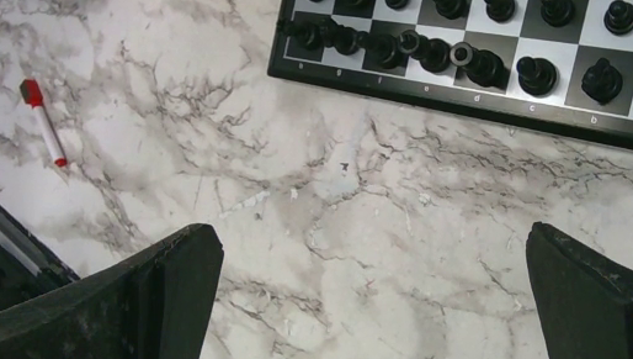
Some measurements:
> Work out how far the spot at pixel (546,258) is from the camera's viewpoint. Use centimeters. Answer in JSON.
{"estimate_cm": 12.5}
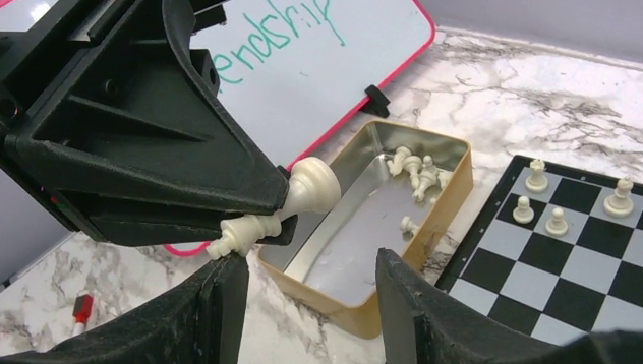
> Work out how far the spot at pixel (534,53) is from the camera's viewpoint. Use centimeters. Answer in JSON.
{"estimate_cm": 53.1}
